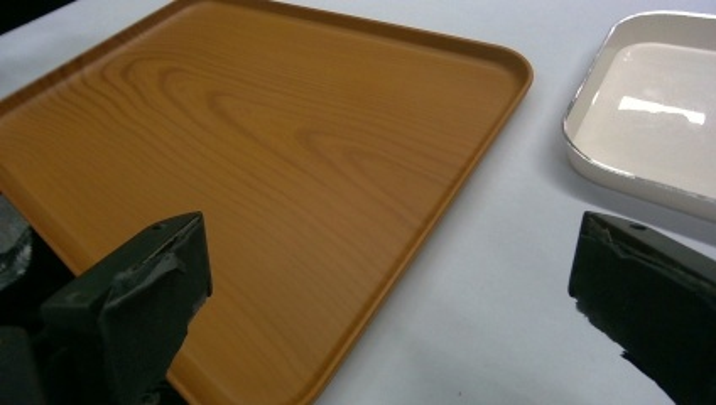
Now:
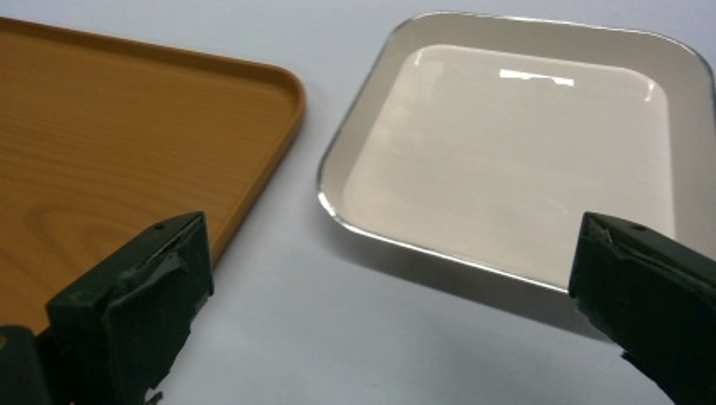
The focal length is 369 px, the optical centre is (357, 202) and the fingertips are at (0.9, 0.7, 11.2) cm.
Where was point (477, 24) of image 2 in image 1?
[688, 24]
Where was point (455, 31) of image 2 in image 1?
[667, 30]
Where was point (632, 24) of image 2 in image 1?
out of view
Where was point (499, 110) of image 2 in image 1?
out of view
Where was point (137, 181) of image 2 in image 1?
[382, 120]
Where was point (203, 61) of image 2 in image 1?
[430, 38]
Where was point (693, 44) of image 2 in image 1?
out of view
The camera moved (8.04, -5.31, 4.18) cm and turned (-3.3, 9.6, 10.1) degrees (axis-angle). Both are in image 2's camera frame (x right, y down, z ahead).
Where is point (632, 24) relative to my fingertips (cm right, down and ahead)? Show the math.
In image 1: out of view, so can't triangulate
Estimated depth ≈ 21.6 cm
Right of the camera ≈ 16.3 cm
Down from the camera ≈ -10.5 cm
Offset = (right, down, depth) − fingertips = (16.3, -10.5, 21.6) − (0.9, 0.7, 11.2) = (15.4, -11.2, 10.4) cm
Would closing now pinch that exact spot? no
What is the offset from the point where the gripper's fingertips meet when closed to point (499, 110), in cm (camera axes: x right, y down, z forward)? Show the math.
In image 1: out of view, so can't triangulate
Estimated depth ≈ 18.9 cm
Right of the camera = (x − centre x) × depth / focal length = (499 − 357) × 18.9 / 369 = 7.3 cm
Down from the camera = (y − centre y) × depth / focal length = (110 − 202) × 18.9 / 369 = -4.7 cm
Offset = (right, down, depth) − fingertips = (7.3, -4.7, 18.9) − (0.9, 0.7, 11.2) = (6.4, -5.4, 7.7) cm
Would closing now pinch that exact spot? no
